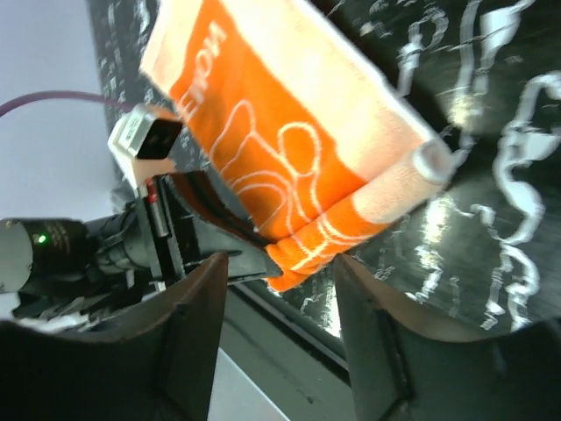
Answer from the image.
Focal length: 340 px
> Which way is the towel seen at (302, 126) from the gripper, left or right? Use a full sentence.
The towel seen at (302, 126) is positioned to the gripper's right.
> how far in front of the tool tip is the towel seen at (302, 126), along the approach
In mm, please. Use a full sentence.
Along the tool axis, the towel seen at (302, 126) sits beyond the tool tip by 136 millimetres.
